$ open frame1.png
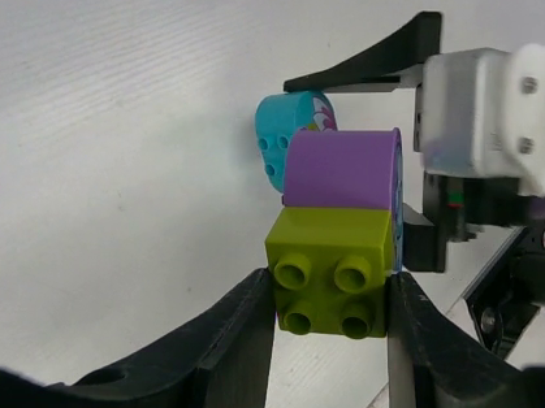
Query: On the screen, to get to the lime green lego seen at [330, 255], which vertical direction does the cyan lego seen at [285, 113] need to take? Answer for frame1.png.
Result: Down
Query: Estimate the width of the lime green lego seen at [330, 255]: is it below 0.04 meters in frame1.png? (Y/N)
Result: Y
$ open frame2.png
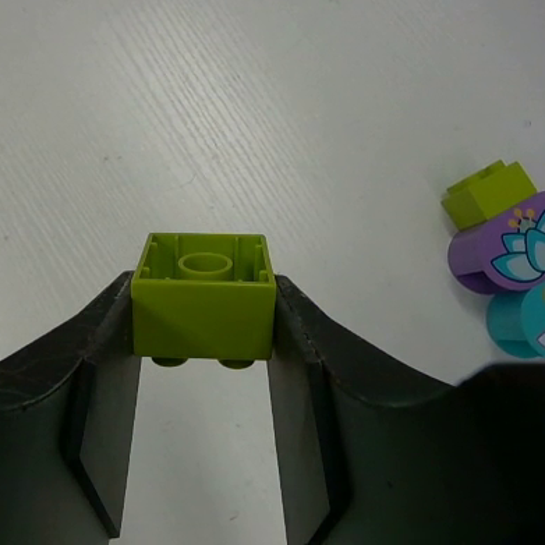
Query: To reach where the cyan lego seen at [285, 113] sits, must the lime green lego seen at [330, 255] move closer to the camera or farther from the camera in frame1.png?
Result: Farther
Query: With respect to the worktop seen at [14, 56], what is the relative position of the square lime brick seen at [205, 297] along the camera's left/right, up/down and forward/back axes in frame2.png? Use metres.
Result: 0.11 meters to the right, 0.11 meters down, 0.19 meters back
